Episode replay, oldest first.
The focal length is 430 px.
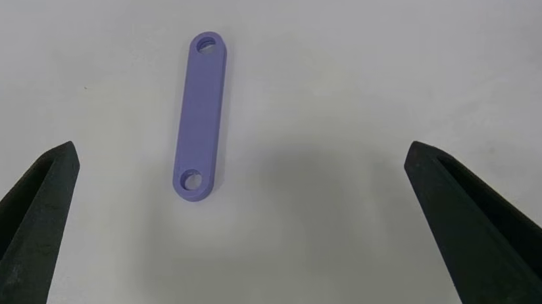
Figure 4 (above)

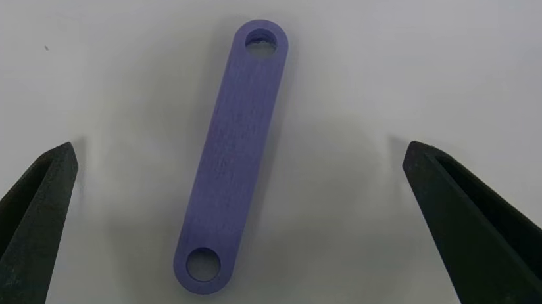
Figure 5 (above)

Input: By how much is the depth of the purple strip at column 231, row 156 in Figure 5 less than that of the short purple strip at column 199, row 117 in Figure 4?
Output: 7.1 centimeters
